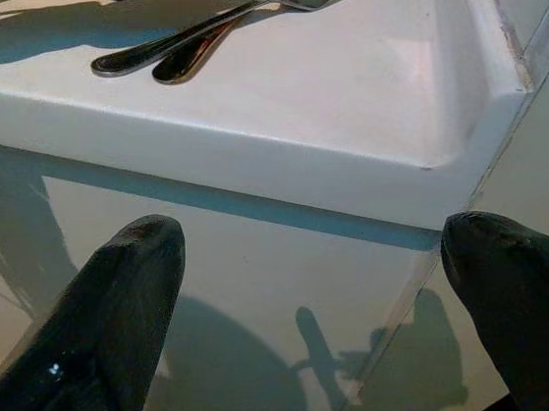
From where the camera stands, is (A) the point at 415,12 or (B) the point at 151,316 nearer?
(B) the point at 151,316

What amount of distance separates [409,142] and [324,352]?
20.2 centimetres

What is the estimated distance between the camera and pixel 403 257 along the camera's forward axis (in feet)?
0.640

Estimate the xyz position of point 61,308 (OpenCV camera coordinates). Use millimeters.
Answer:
(-34, 16, 64)

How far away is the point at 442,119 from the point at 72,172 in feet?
0.622

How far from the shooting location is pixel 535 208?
0.148 m

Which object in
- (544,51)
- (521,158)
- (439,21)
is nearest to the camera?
(544,51)

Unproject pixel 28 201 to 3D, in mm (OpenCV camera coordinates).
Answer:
(-156, -3, 254)

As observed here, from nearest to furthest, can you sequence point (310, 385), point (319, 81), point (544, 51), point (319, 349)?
point (544, 51) → point (319, 81) → point (319, 349) → point (310, 385)

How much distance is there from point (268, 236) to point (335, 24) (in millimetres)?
129

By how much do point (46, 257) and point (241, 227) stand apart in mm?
189

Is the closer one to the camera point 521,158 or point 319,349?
point 521,158

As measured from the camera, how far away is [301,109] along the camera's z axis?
0.558 feet

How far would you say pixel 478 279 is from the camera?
8.7 cm

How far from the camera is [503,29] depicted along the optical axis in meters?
0.142

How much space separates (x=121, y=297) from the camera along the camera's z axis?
0.219ft

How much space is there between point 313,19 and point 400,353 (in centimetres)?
22.3

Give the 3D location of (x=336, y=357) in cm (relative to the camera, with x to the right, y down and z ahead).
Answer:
(4.7, 11.6, 30.4)

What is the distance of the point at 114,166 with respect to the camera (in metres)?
0.193

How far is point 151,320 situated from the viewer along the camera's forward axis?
3.19 inches

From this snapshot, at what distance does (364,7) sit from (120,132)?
0.551 ft

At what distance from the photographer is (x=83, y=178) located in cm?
22.0

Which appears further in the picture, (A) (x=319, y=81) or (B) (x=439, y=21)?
(B) (x=439, y=21)
